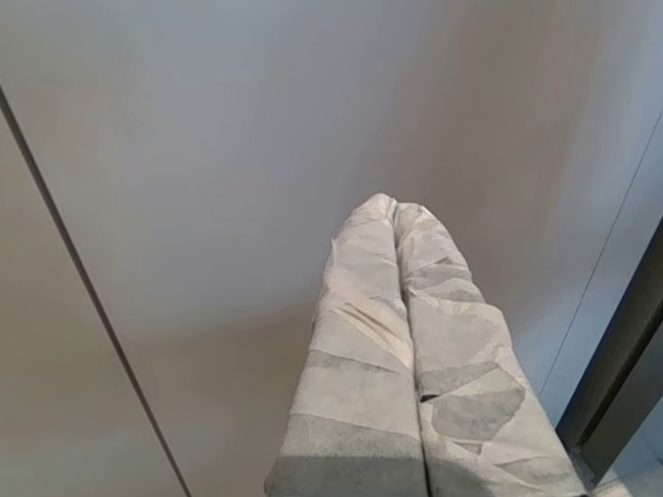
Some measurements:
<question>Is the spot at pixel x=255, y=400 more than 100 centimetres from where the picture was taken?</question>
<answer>No.</answer>
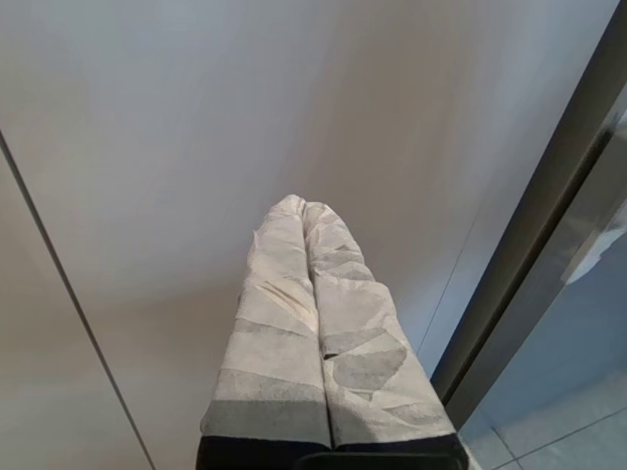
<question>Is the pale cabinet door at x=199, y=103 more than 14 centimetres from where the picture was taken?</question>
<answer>Yes.</answer>
